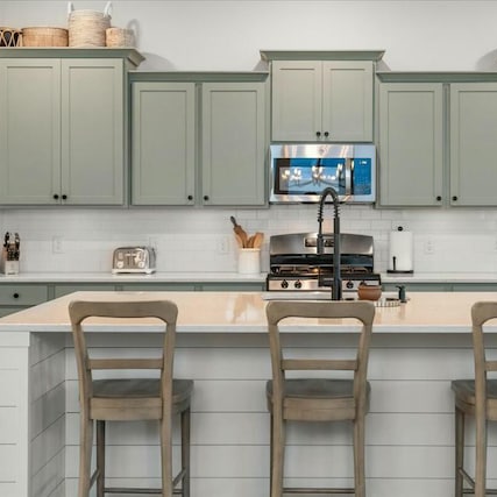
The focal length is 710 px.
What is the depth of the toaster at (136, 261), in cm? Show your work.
Opposite edges: (111, 260), (155, 260)
True size ≈ 33.4 cm
Size in the image = 155 − 111 = 44 px
Distance = focal length × true size / size in the image = 710 × 33.4 / 44 = 539.0 cm
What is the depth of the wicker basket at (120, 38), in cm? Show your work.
Opposite edges: (105, 37), (135, 37)
True size ≈ 22.4 cm
Size in the image = 135 − 105 = 30 px
Distance = focal length × true size / size in the image = 710 × 22.4 / 30 = 530.1 cm
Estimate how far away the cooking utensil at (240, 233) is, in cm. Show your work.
Opposite edges: (233, 215), (245, 248)
True size ≈ 26.4 cm
Size in the image = √((245 − 233)² + (248 − 215)²) = 35 px
Distance = focal length × true size / size in the image = 710 × 26.4 / 35 = 535.5 cm
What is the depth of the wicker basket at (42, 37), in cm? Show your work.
Opposite edges: (21, 37), (68, 37)
True size ≈ 34.7 cm
Size in the image = 68 − 21 = 47 px
Distance = focal length × true size / size in the image = 710 × 34.7 / 47 = 524.2 cm
